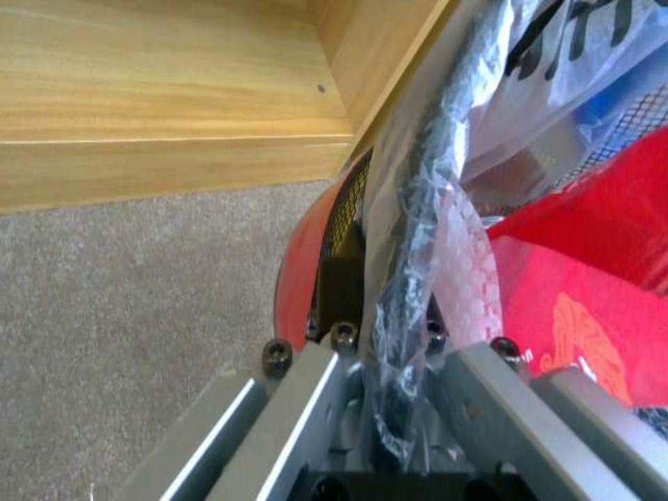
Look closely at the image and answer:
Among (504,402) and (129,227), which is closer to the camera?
(504,402)

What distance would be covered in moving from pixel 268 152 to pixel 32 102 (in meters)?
0.24

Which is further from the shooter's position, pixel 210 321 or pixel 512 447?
pixel 210 321

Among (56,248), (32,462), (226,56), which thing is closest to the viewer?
(32,462)

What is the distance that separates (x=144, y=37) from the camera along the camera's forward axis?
0.40m

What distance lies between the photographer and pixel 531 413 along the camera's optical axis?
0.217 ft

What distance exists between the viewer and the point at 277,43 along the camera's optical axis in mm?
509

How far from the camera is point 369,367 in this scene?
0.09 m

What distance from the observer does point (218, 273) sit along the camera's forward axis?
1.435 ft

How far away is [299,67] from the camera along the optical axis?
0.51 metres

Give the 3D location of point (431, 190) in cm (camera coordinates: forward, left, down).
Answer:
(9.1, -2.7, -1.2)

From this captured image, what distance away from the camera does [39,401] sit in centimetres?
31.4

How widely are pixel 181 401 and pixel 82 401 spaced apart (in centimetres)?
9.1

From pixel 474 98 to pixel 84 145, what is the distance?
0.37 m

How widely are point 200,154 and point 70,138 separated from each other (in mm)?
125

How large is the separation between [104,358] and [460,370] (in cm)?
38.3

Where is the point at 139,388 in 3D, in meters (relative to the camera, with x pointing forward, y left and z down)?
(0.356, 0.203, 0.110)

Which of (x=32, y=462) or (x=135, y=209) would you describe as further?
(x=135, y=209)

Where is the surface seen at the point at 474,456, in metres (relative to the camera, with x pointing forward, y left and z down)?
(0.081, -0.034, 0.037)

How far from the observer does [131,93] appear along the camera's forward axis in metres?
0.36

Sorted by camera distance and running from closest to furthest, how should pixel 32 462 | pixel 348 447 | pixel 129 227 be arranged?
pixel 348 447 < pixel 32 462 < pixel 129 227

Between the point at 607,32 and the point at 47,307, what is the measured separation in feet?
1.51

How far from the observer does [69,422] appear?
0.32m
